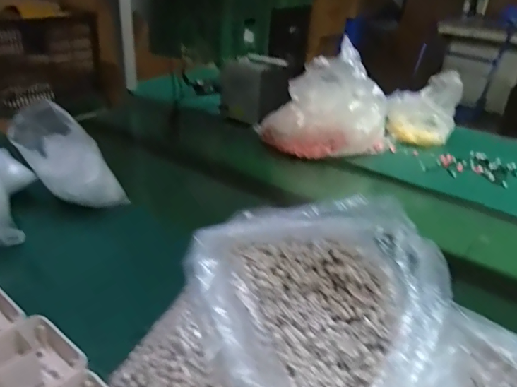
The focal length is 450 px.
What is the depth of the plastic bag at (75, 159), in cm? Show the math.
Endpoints: (27, 105), (106, 207)
Real size ~ 19.7 cm
Size in pixels = sqrt((106 - 27)**2 + (207 - 105)**2) = 129 px
Depth = focal length * real size / size in pixels = 450 * 19.7 / 129 = 68.7 cm
